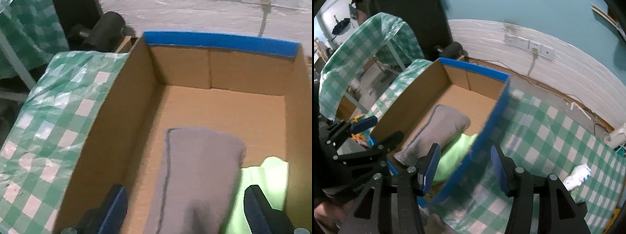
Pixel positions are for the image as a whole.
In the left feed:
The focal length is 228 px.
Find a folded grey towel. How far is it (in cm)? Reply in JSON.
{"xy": [193, 193], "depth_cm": 23.6}
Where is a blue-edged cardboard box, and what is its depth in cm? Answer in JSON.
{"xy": [221, 44], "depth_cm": 29.3}
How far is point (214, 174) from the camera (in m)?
0.26
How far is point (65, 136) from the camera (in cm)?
36.5
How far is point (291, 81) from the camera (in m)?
0.30
